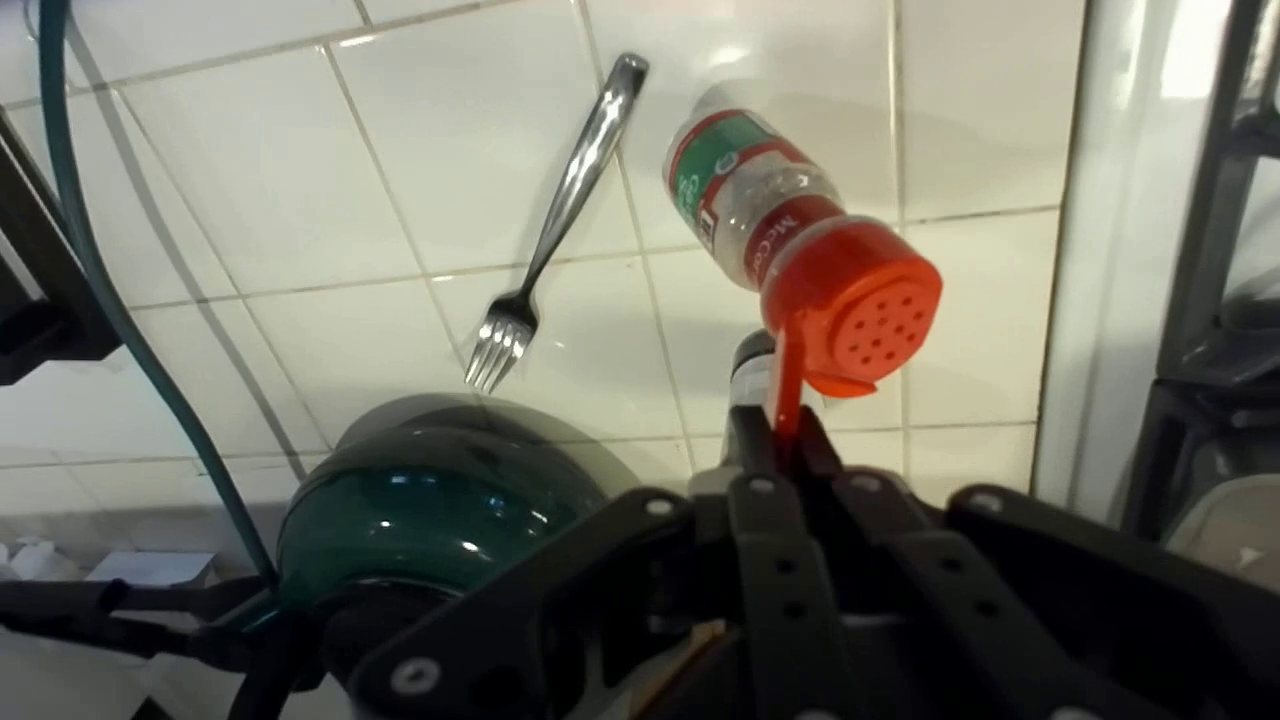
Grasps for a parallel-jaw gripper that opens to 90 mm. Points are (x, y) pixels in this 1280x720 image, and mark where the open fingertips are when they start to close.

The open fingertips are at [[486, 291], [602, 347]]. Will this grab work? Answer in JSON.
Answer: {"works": false, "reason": "slips"}

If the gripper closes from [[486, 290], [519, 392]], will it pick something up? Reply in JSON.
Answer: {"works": false, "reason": "slips"}

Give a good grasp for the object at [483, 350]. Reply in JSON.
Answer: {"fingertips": [[461, 321], [541, 365]]}

